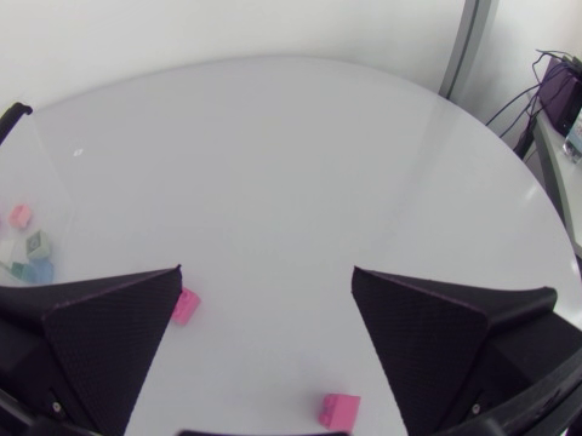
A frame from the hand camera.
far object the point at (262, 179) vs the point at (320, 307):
The point at (262, 179)
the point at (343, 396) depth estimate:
18 centimeters
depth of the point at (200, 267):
26 centimeters
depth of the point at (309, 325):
24 centimeters
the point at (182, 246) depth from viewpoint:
28 centimeters
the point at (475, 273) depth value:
27 centimeters
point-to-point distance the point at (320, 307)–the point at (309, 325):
2 centimeters
